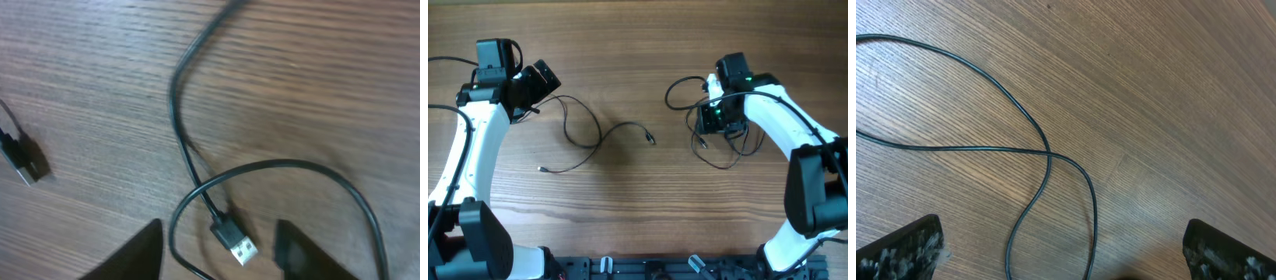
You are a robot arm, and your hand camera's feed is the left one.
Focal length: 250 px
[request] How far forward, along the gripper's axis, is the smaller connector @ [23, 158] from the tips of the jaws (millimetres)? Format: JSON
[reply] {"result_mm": 64}
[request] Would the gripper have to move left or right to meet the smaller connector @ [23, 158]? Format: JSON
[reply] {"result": "left"}
